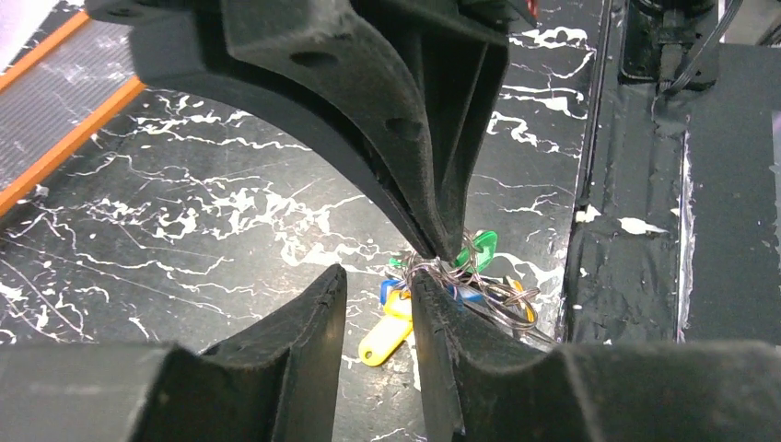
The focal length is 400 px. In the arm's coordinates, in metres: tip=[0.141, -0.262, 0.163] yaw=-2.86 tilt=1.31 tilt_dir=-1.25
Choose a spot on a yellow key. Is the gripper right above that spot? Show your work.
Yellow key: at (387, 336)
Spot straight below the gripper: (376, 272)
Error right in the picture ≈ -0.019 m (measured parallel to the ground, though from here the point appears right of the landing spot)
Error up in the picture ≈ -0.002 m
Picture right, in the arm's axes = (cos(yaw), sin(yaw)) = (cos(-2.86), sin(-2.86)) = (-0.961, -0.278)
Picture up, in the arm's axes = (-sin(yaw), cos(yaw)) = (0.278, -0.961)
Move = error right × picture right + error up × picture up = -0.019 × (-0.961, -0.278) + (-0.002) × (0.278, -0.961) = (0.018, 0.007) m
Target = tip + move = (0.141, -0.262) + (0.018, 0.007) = (0.159, -0.255) m
Length of the move = √(0.018² + 0.007²) = 0.019 m
Lined up (within 0.02 m)? 0.019 < 0.02, so yes
